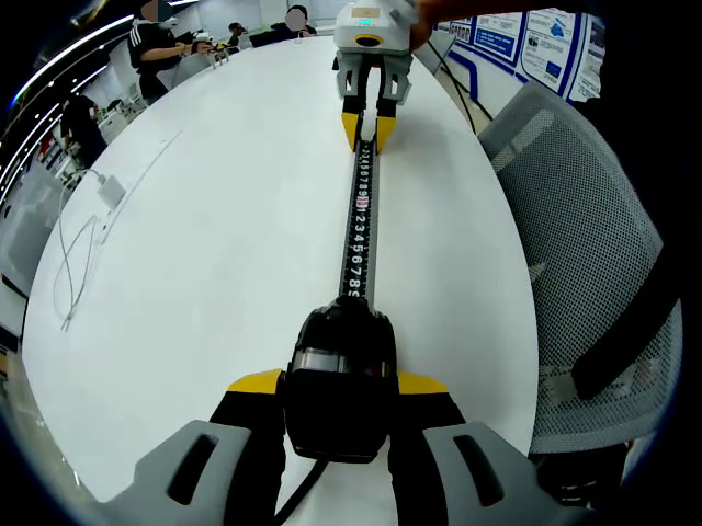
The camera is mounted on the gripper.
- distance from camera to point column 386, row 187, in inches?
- I'd say 9.1in.
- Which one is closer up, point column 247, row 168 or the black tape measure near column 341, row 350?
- The black tape measure near column 341, row 350 sits closer.
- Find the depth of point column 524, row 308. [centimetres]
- I'd estimate 16.8cm.
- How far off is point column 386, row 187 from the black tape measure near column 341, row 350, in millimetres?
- Just about 194mm.
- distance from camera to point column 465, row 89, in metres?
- Maybe 2.086m.
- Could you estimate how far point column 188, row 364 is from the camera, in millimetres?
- It's roughly 152mm from the lens.
